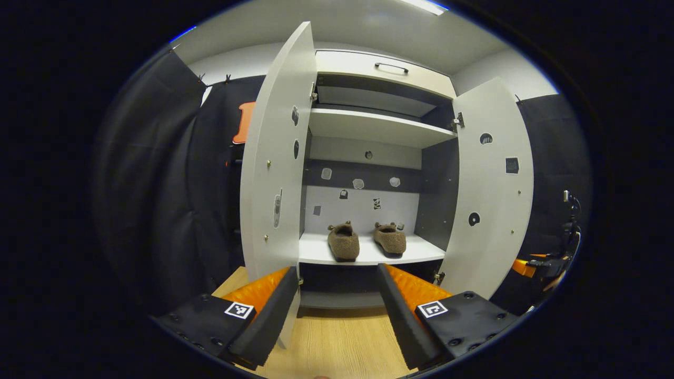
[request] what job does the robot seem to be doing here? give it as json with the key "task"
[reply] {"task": "putting shoes into or taking them out of a cabinet"}
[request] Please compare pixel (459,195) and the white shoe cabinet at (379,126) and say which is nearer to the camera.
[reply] pixel (459,195)
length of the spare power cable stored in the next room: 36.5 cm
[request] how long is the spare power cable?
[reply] the spare power cable is 36.5 cm long.
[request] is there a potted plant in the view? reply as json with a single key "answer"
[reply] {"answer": "no"}
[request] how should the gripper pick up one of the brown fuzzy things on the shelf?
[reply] squeeze gently from both sides
